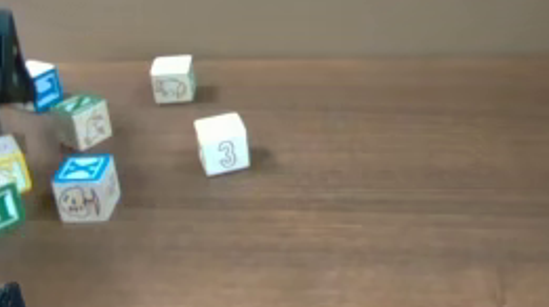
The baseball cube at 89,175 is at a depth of 16.2 in.
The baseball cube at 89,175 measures 1.5 in across.
